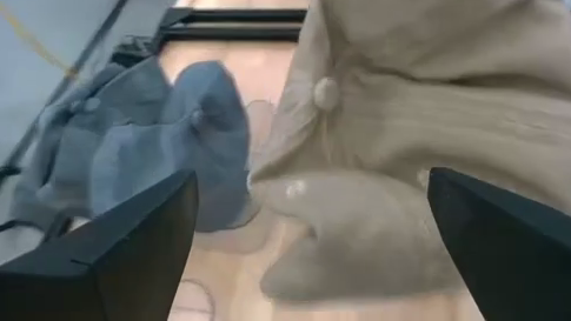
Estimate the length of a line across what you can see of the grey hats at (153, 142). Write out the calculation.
True span ≈ 20.8 cm
Edges: (37, 140), (248, 145)
Span in the image = sqrt((248 - 37)^2 + (145 - 140)^2) = 211 px
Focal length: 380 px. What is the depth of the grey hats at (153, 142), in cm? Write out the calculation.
Distance = focal length * true span / span in the image = 380 * 20.8 / 211 = 37.5 cm
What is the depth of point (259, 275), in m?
0.452
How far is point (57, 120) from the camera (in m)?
0.387
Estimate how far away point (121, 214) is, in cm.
7.7
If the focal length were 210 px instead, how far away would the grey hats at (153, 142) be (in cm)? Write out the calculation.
Distance = focal length * true span / span in the image = 210 * 20.8 / 211 = 20.7 cm
